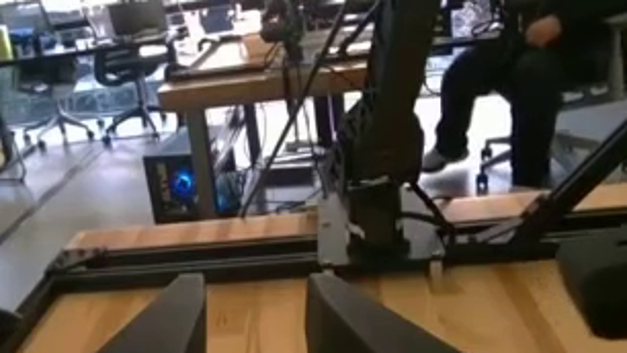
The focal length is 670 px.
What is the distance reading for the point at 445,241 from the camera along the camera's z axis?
2.403ft

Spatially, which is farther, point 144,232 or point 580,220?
point 144,232

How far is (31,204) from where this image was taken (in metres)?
3.91

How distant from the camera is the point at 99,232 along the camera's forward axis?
893 mm

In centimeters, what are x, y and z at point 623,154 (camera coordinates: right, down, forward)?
(28.9, -2.0, 68.6)

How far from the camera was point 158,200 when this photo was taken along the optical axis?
2722 mm

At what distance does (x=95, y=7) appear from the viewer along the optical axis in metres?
4.35

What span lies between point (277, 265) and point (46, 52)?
4192 mm

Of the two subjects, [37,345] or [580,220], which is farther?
[580,220]

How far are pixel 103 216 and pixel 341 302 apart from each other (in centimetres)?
368.0

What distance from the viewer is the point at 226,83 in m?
1.93

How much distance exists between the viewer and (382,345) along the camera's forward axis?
80 mm

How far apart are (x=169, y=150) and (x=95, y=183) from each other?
1.61 m

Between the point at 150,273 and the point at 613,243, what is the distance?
532 mm

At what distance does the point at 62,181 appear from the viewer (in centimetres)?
425.8

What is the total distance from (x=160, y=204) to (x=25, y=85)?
2.27 meters

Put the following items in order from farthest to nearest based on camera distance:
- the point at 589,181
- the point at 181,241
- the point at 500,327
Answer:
the point at 181,241, the point at 589,181, the point at 500,327

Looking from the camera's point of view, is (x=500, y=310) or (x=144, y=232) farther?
(x=144, y=232)

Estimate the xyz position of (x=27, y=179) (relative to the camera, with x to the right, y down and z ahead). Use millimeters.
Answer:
(-2004, 19, 4402)

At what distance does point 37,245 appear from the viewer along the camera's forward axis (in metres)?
3.28

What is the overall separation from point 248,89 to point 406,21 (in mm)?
1384

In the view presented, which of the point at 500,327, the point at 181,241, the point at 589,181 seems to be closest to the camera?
the point at 500,327

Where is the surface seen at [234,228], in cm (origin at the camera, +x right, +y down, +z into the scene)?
(-10.4, 6.8, 85.6)
